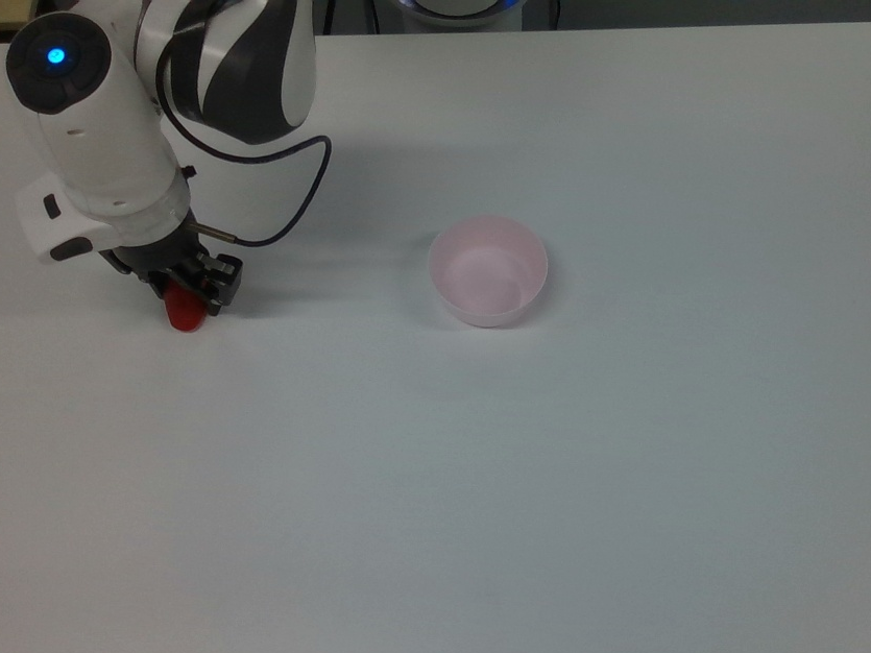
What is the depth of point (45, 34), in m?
0.609
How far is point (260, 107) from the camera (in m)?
0.678
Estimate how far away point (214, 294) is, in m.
0.889
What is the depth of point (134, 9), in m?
0.657
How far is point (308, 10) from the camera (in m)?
0.691
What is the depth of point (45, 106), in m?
0.606
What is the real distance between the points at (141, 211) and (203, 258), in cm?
12.6
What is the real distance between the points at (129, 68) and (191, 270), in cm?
23.8
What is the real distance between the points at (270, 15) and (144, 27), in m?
0.090
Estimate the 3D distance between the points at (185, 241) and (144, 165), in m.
0.127
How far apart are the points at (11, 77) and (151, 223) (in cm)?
15.2
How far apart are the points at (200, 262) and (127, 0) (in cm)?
24.4
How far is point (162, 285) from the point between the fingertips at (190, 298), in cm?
2.9
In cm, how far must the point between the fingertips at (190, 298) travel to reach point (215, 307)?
3.7
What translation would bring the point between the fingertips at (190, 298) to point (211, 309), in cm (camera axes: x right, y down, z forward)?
2.9, 1.2, -2.2
